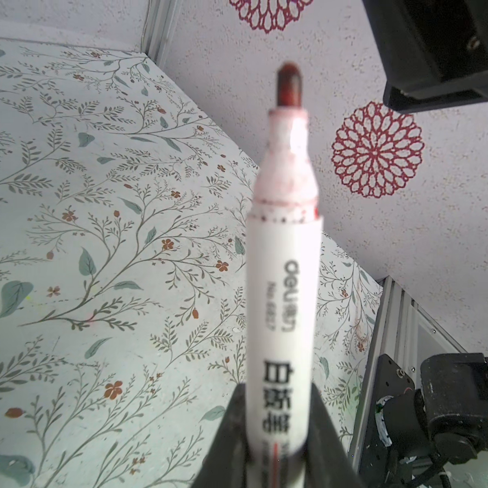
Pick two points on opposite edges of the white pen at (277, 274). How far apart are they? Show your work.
Real size ≈ 1.5 cm
Edge pixels: (246, 274), (319, 275)
Size in pixels = sqrt((319 - 246)^2 + (275 - 274)^2) = 73 px
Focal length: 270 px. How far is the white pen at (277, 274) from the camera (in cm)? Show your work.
Distance = focal length * real size / size in pixels = 270 * 1.5 / 73 = 5.5 cm
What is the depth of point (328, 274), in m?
0.504
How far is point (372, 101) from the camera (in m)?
0.503
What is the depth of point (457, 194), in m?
0.500
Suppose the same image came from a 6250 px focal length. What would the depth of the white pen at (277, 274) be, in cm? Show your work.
Distance = focal length * real size / size in pixels = 6250 * 1.5 / 73 = 128.4 cm
